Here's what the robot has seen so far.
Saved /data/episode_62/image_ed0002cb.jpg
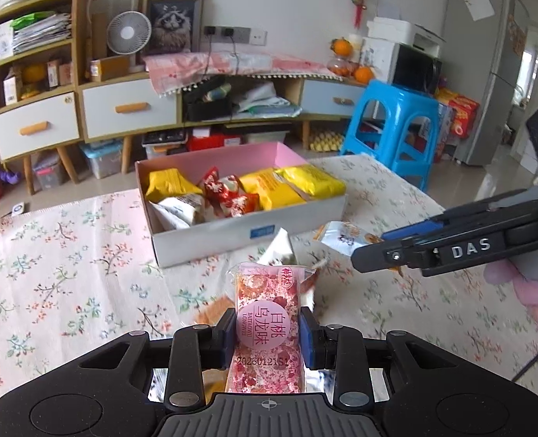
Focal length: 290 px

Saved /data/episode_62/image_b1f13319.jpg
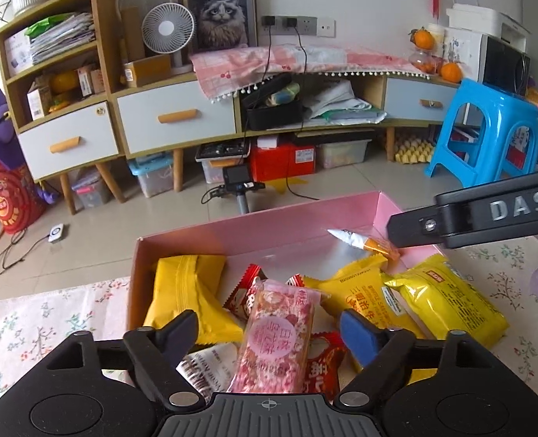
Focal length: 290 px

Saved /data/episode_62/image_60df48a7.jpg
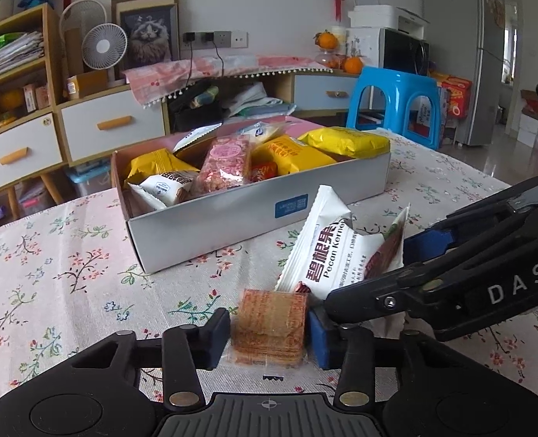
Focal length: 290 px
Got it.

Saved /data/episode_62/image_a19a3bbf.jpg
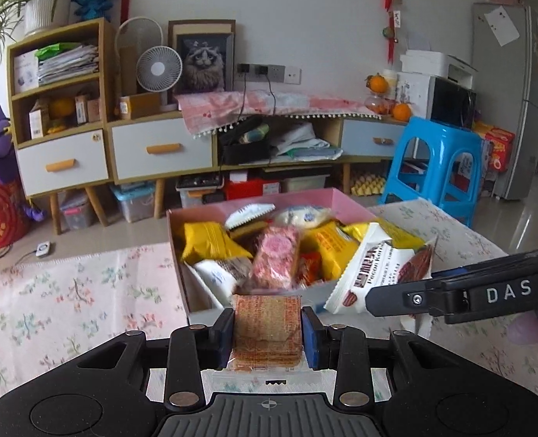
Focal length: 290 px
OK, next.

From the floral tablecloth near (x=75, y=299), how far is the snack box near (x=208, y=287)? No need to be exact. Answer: 17 cm
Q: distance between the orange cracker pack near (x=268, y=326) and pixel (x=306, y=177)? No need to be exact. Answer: 116 cm
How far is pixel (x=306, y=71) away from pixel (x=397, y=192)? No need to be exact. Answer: 72 cm
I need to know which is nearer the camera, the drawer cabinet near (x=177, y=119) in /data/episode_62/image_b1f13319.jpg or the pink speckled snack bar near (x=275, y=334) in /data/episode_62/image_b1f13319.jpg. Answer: the pink speckled snack bar
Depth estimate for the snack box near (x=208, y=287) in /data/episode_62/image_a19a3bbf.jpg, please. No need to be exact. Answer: 25 cm
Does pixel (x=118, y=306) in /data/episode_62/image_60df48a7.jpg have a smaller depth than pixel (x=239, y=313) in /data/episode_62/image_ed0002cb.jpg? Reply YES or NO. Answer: NO
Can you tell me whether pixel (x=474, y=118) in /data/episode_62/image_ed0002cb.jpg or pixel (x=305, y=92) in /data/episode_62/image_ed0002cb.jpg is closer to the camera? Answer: pixel (x=305, y=92) in /data/episode_62/image_ed0002cb.jpg
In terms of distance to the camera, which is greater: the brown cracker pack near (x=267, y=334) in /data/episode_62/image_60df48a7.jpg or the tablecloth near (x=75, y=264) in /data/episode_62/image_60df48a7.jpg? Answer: the tablecloth
